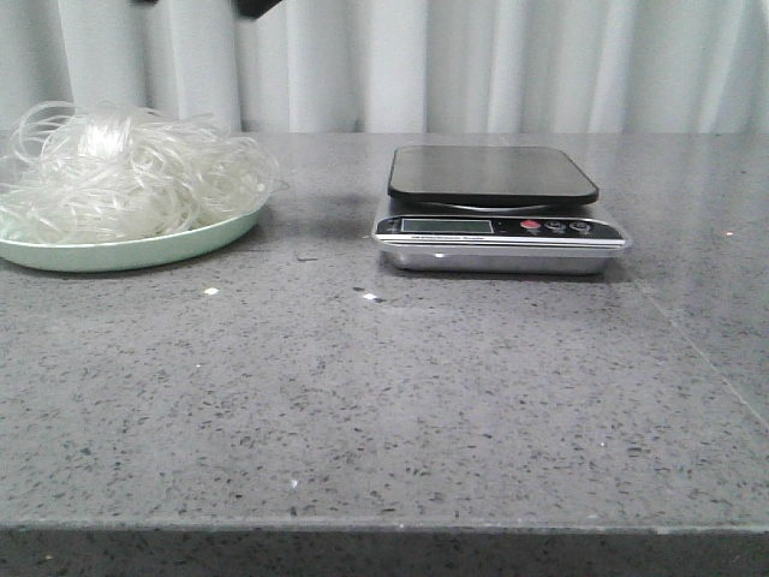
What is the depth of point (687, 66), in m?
0.786
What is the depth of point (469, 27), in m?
0.788
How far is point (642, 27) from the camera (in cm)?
78.6
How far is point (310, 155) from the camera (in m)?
0.777
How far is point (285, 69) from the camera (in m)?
0.785
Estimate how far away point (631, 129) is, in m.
0.827
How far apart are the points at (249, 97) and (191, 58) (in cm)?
9.9
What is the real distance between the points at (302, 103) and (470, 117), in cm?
23.5
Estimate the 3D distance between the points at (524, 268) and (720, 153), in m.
0.585
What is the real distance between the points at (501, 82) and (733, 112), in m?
0.301
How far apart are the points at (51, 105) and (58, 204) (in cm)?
59.0
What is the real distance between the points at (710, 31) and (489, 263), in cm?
62.8
